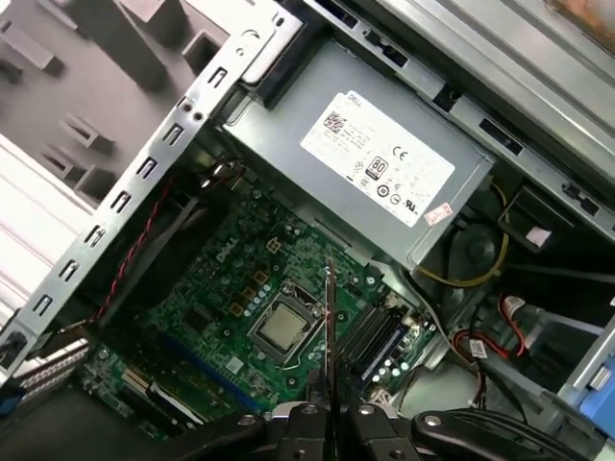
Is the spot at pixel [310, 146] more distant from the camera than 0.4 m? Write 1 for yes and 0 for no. 0
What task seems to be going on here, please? The robot seems to be working on the internal parts of a computer, perhaps assembling or disassembling it.
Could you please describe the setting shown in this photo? It is the inside of an open desktop computer case with a metal frame.
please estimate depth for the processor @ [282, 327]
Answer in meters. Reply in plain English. Roughly 0.345 m from the viewpoint.
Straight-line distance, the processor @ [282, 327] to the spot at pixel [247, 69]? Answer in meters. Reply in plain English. About 0.225 m apart.
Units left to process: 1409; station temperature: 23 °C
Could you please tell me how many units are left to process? There are 1409 units left to process.
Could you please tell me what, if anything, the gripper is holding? The gripper does not appear to be holding any separate object, as only its own thin, dark jaws are visible.
